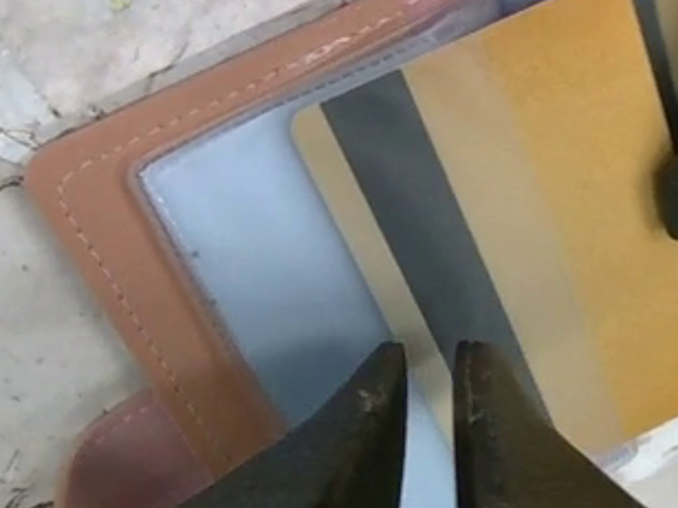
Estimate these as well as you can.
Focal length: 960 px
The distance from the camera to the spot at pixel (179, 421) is 153 mm.
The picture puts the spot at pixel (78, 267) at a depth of 146 mm.
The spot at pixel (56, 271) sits 146 mm from the camera.
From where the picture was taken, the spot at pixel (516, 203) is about 151 mm away.
